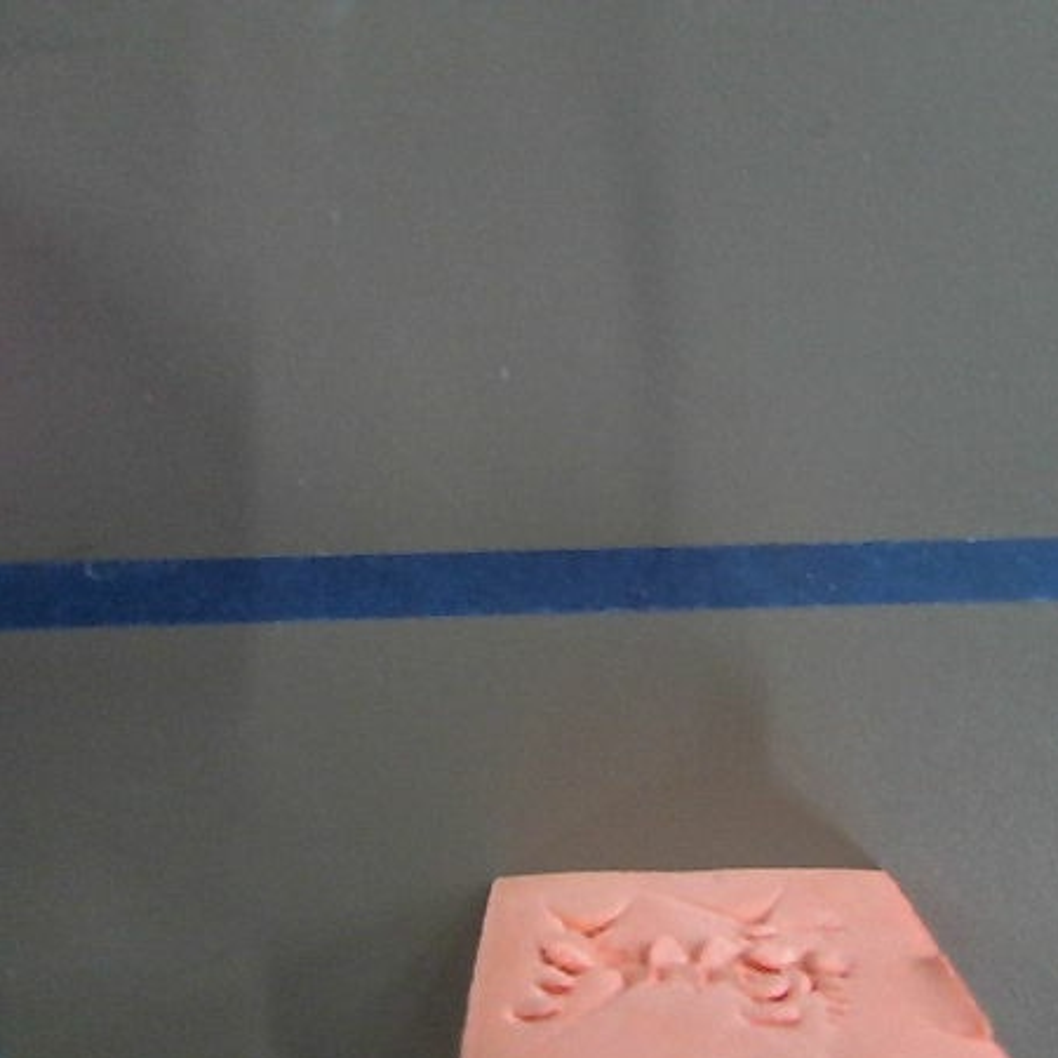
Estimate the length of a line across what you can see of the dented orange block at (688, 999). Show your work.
Physical size: about 6.1 cm
Edges: (471, 999), (972, 999)
Size in pixels = 972 - 471 = 501 px
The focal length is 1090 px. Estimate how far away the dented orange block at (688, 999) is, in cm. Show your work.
Distance = focal length * physical size / size in pixels = 1090 * 6.1 / 501 = 13.3 cm
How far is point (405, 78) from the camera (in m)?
0.152
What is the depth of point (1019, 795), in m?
0.172
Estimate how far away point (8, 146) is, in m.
0.149
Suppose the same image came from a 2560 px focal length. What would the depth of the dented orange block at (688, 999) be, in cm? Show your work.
Distance = focal length * physical size / size in pixels = 2560 * 6.1 / 501 = 31.2 cm
